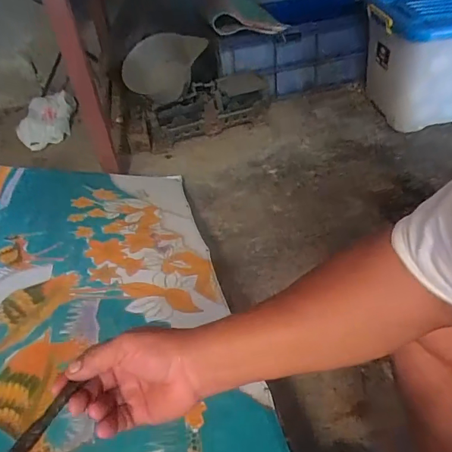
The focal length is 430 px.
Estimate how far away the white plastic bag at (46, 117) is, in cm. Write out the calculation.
Opposite edges: (38, 96), (38, 151)
Physical size ≈ 22.0 cm
Apparent size = 151 - 96 = 55 px
Distance = focal length × physical size / apparent size = 430 × 22.0 / 55 = 172.0 cm
